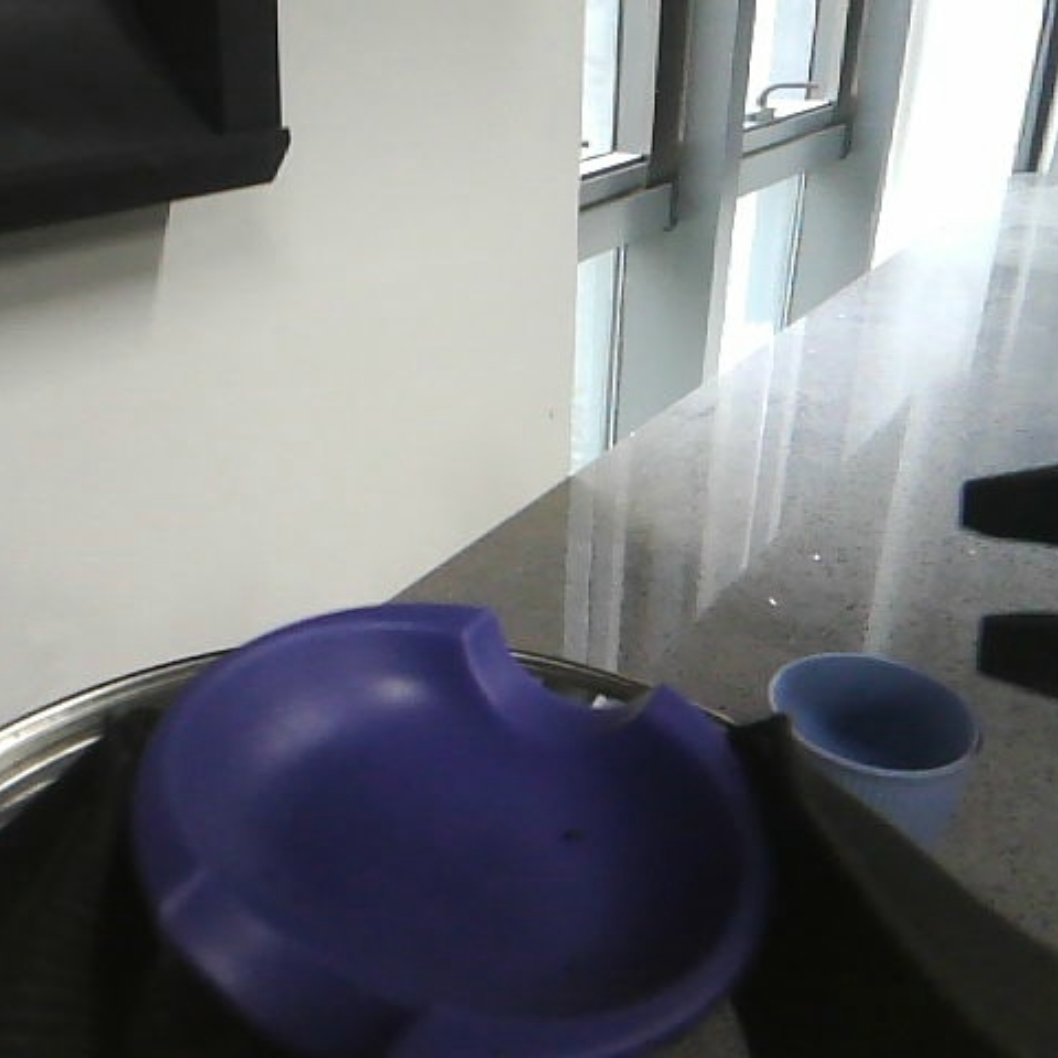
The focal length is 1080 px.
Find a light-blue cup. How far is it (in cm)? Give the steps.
Location: (895, 737)
Edges: (795, 663), (963, 787)
Size in the image = sqrt((963 - 795)**2 + (787 - 663)**2) = 209 px
Actual size ~ 8.5 cm
Depth = focal length * actual size / size in the image = 1080 * 8.5 / 209 = 43.9 cm
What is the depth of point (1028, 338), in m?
1.241
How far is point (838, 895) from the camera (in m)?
0.083
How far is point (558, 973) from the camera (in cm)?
8.9
